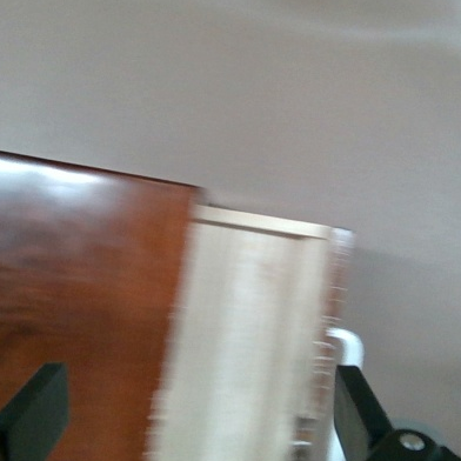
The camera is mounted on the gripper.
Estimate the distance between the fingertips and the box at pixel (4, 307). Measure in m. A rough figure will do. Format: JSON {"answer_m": 0.20}
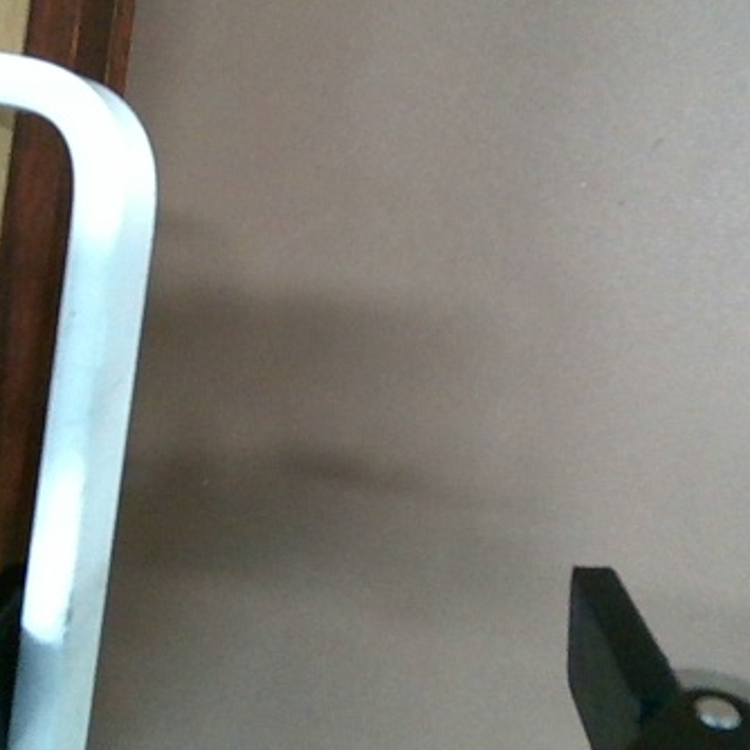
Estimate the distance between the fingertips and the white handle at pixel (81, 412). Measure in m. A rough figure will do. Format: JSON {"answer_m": 0.07}
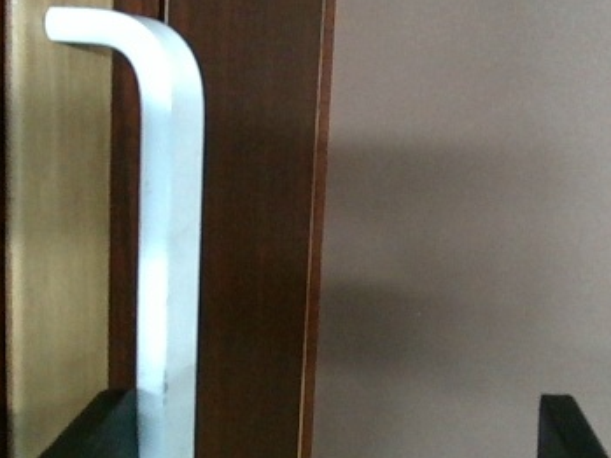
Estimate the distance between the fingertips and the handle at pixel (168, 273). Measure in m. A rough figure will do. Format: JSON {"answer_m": 0.06}
